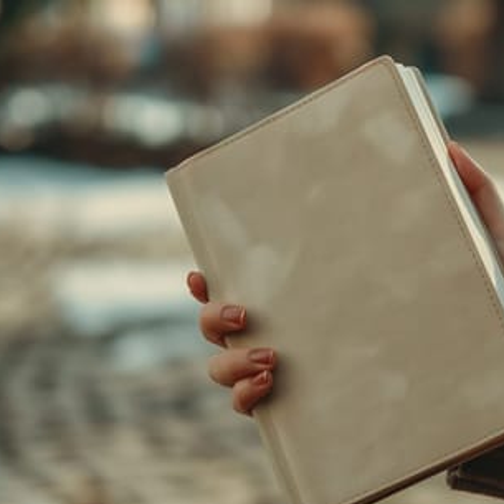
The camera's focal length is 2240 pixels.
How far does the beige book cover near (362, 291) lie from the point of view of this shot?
Roughly 125.7 cm.
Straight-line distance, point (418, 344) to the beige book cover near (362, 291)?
Roughly 4.4 cm.
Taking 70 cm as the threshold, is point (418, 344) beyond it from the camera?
Yes.
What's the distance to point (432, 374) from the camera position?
Roughly 123.9 cm.
